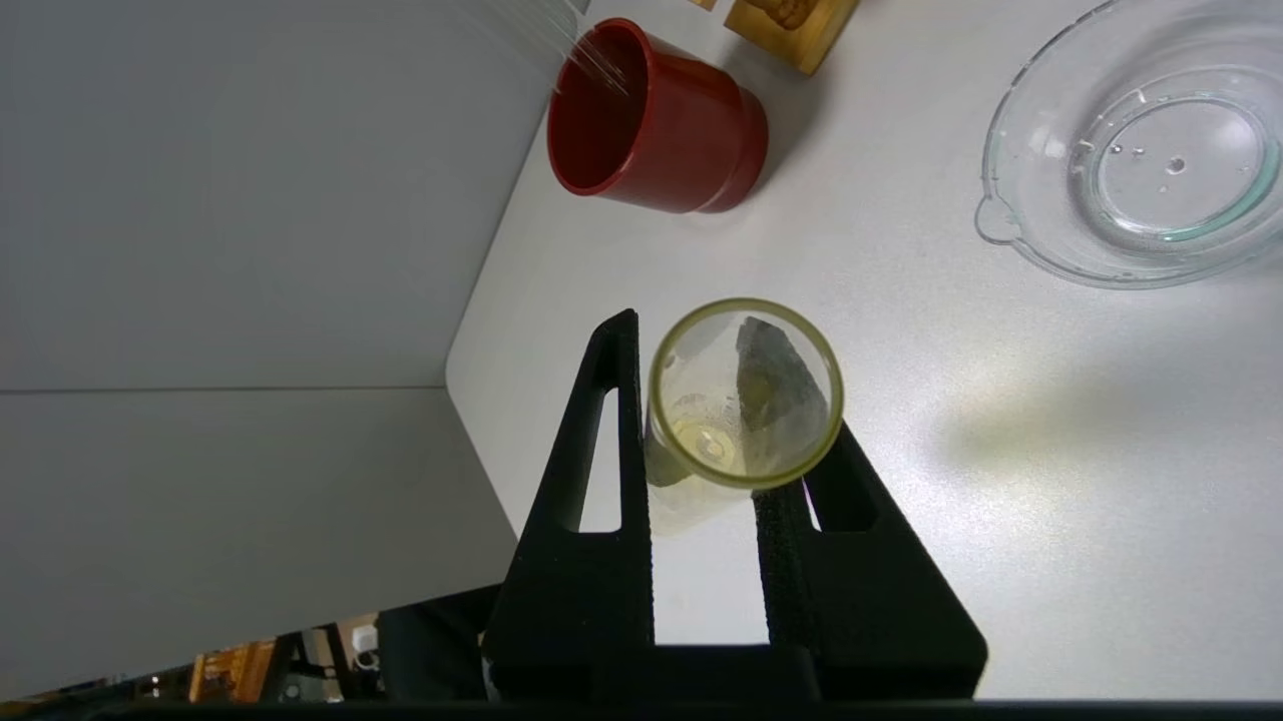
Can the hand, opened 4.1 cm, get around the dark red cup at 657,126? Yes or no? No
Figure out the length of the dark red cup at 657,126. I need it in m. 0.114 m
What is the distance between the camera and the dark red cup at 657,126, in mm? 285 mm
